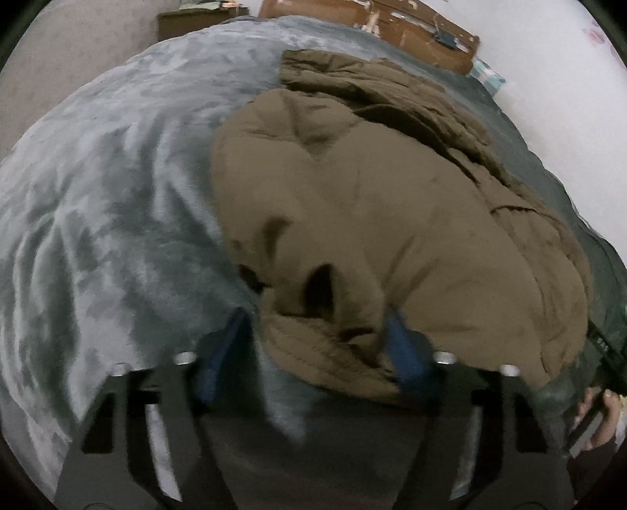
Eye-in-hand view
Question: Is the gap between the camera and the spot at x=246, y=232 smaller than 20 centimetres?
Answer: Yep

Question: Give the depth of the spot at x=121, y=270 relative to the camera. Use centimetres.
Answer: 11.4 centimetres

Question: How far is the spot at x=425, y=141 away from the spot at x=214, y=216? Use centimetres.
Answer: 18.9 centimetres

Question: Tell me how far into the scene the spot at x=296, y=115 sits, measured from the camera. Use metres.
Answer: 0.175 metres

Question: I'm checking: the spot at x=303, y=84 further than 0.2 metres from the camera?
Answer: Yep

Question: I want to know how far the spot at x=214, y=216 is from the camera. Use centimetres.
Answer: 16.0 centimetres

